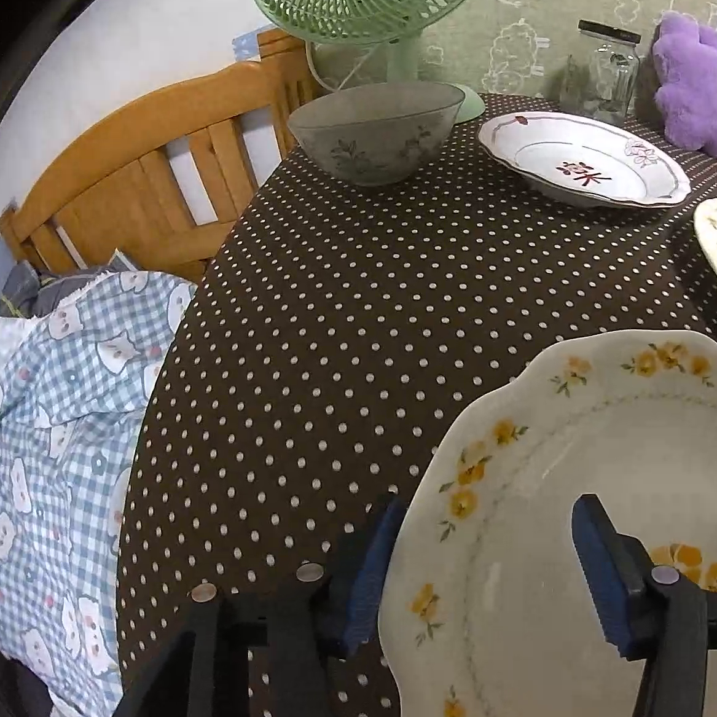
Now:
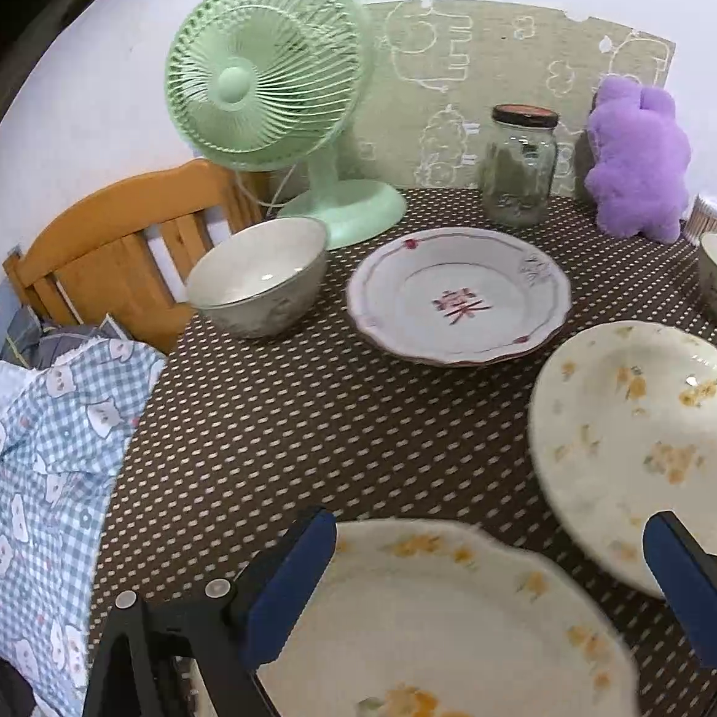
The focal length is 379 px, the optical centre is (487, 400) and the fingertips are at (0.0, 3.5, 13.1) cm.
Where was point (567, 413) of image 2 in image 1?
out of view
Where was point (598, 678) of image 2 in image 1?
out of view
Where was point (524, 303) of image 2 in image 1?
[640, 179]
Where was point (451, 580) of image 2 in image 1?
[690, 398]
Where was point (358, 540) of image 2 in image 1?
[593, 363]
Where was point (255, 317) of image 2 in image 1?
[389, 145]
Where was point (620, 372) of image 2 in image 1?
out of view
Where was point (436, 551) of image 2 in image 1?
[675, 365]
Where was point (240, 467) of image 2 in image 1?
[360, 312]
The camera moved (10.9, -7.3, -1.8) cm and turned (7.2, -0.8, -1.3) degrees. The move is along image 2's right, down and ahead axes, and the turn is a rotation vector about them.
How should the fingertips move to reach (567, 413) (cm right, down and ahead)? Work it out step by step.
In image 1: out of view, so can't triangulate
Estimated depth ≈ 21.6 cm
Right of the camera = (x - centre x) * depth / focal length = (567 - 487) * 21.6 / 379 = 4.6 cm
Down from the camera = (y - centre y) * depth / focal length = (413 - 400) * 21.6 / 379 = 0.7 cm
Offset = (right, down, depth) - fingertips = (4.6, 0.7, 21.6) - (0.0, 3.5, 13.1) = (4.6, -2.8, 8.5) cm
Is that point where the fingertips would close? no
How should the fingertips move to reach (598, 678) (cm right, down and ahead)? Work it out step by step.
In image 1: out of view, so can't triangulate
Estimated depth ≈ 13.4 cm
Right of the camera ≈ 5.1 cm
Down from the camera ≈ 12.8 cm
Offset = (right, down, depth) - fingertips = (5.1, 12.8, 13.4) - (0.0, 3.5, 13.1) = (5.1, 9.3, 0.3) cm
Is that point where the fingertips would close? no
